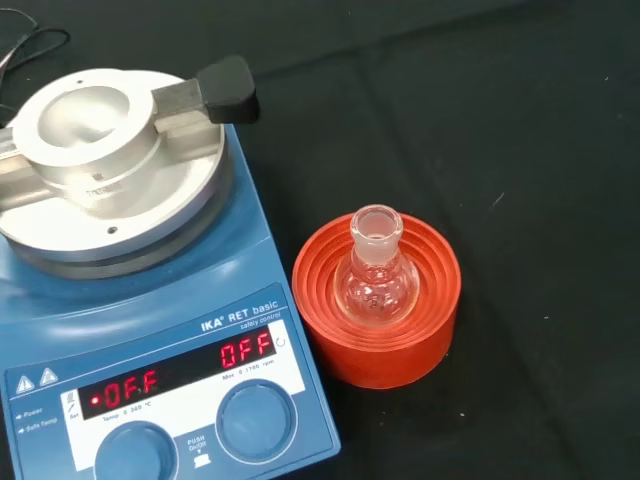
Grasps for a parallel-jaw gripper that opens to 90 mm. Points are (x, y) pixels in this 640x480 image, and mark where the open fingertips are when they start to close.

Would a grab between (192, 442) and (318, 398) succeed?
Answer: Yes

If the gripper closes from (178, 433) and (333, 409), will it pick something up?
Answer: Yes

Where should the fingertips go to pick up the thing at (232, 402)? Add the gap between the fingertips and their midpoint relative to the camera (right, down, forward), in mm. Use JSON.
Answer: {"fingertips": [[226, 471], [284, 372]], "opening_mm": 54, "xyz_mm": [-33, 90, 307]}

